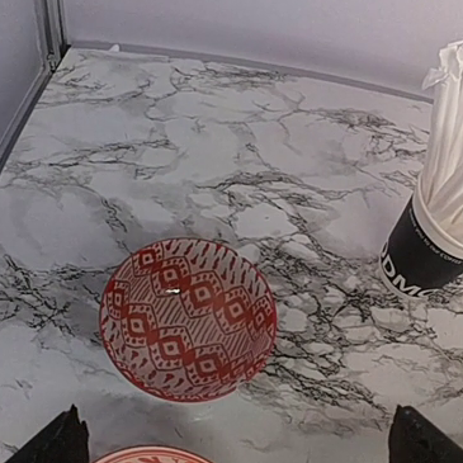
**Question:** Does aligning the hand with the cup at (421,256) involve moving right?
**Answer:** yes

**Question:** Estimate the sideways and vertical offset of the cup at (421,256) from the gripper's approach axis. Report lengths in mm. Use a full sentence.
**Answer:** The gripper should go 145 millimeters to the right and 73 millimeters down.

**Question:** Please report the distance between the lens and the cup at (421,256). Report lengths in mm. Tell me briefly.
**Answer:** Looks like 311 millimeters.

